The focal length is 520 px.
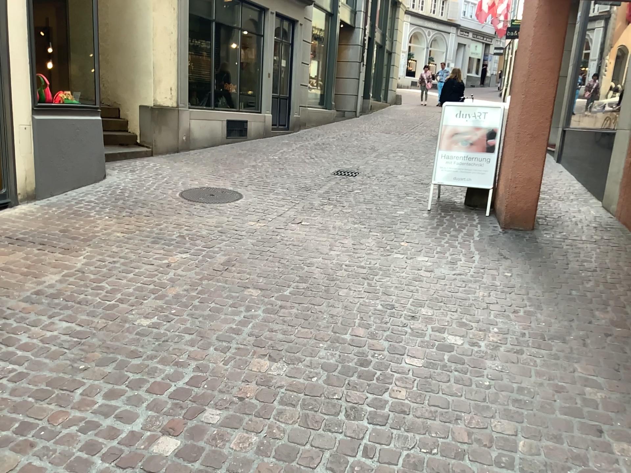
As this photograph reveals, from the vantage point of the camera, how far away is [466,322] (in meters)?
3.16

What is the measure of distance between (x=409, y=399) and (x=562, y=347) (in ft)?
3.45

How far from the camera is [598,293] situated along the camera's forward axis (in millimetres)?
3588

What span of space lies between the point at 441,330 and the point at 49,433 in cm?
207

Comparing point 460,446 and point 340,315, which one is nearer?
point 460,446

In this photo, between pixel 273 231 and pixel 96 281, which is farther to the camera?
pixel 273 231

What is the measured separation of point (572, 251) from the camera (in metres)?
4.41

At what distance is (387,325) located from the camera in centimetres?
311

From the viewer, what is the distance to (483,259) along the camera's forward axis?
4215 mm

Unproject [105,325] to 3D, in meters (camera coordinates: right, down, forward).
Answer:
(-1.18, 0.51, 3.02)

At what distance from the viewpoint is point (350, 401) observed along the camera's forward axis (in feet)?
7.84

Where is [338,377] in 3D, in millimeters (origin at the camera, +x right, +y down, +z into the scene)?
(134, 688, 2574)

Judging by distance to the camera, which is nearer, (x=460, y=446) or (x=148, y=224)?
(x=460, y=446)

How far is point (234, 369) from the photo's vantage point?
2.61 metres

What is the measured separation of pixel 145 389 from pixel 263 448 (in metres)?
0.69

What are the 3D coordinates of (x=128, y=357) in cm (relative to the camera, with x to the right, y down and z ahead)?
(-94, 62, 270)

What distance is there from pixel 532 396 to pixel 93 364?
2131 millimetres

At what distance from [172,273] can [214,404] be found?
5.32 ft

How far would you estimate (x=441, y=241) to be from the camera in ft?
15.2

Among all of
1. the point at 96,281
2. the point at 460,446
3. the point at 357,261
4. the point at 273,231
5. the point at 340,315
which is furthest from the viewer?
the point at 273,231

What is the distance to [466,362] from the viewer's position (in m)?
2.73

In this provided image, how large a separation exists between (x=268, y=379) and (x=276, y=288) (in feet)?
3.62

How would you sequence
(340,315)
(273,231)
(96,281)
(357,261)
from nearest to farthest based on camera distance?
1. (340,315)
2. (96,281)
3. (357,261)
4. (273,231)
